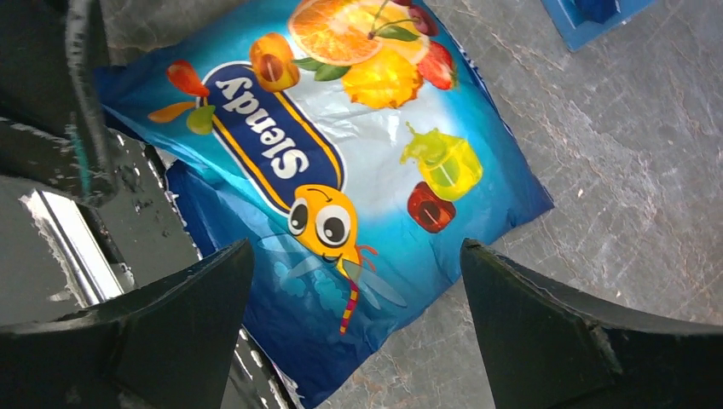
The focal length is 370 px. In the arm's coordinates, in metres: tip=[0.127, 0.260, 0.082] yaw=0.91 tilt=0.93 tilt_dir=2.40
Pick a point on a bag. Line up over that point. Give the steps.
Bag: pixel (317, 106)
Spot straight below the gripper: (352, 244)
Error right in the image ≈ -0.016 m
Error up in the image ≈ 0.063 m
Image right, in the arm's axes = (cos(yaw), sin(yaw)) = (cos(0.91), sin(0.91)) = (0.614, 0.790)
Image up, in the arm's axes = (-sin(yaw), cos(yaw)) = (-0.790, 0.614)
Move = error right · image right + error up · image up = -0.016 · (0.614, 0.790) + 0.063 · (-0.790, 0.614) = (-0.060, 0.026) m
New position = tip + move = (0.127, 0.260) + (-0.060, 0.026) = (0.067, 0.286) m
Length of the move = √((-0.060)² + 0.026²) = 0.065 m
Already lined up (within 0.02 m)? 0.065 ≥ 0.02, so no
